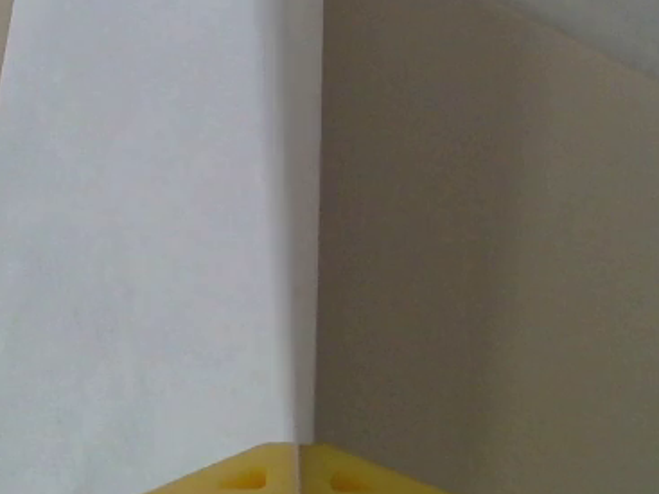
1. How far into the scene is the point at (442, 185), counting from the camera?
About 12.6 cm.
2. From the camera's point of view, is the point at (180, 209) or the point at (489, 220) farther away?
The point at (180, 209).
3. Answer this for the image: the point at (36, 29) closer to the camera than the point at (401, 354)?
No.
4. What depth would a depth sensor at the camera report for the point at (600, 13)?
About 11.4 cm.
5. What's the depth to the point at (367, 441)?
About 13.4 cm.
